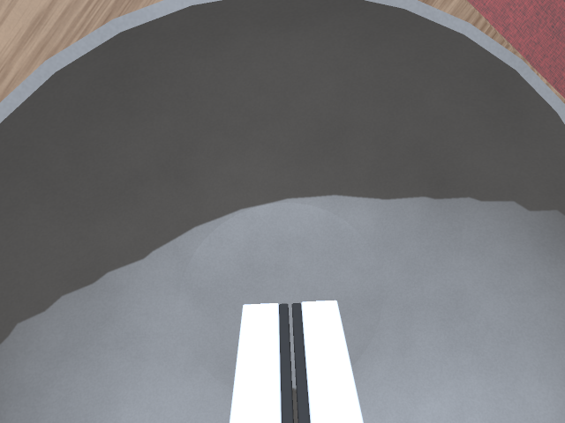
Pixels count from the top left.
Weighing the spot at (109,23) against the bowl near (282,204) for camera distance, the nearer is the spot at (109,23).
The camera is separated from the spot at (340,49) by 11 cm.
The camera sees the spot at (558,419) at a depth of 13 cm.
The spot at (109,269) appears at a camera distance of 14 cm.
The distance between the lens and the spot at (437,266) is 15 cm.
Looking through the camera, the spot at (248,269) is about 15 cm away.
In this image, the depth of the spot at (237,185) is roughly 14 cm.
